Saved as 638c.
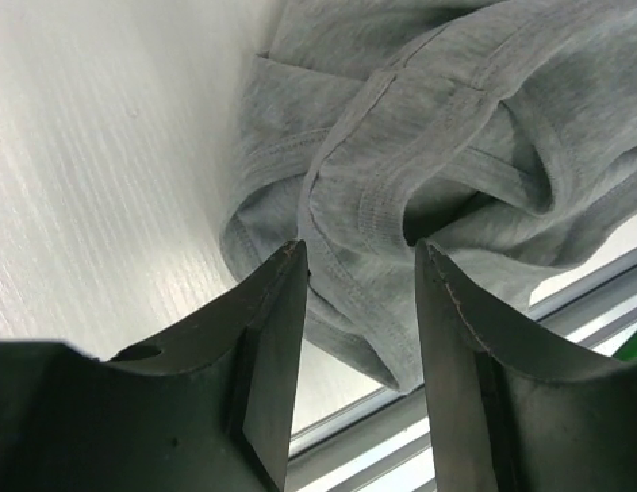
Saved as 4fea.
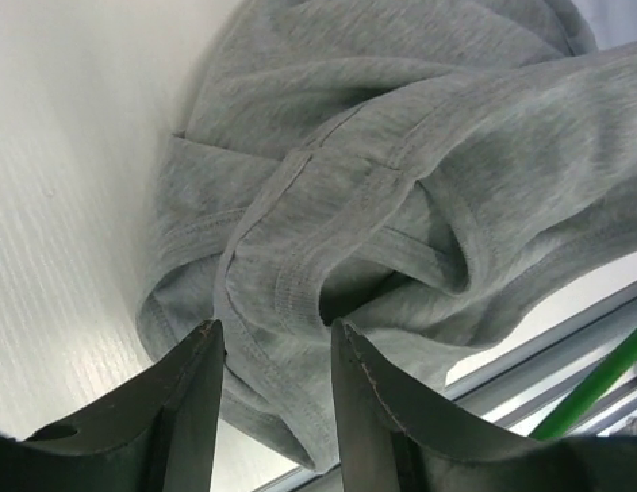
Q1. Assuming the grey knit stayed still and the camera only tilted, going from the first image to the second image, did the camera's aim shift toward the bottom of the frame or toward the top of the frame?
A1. toward the top of the frame

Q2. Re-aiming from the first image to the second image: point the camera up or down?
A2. up

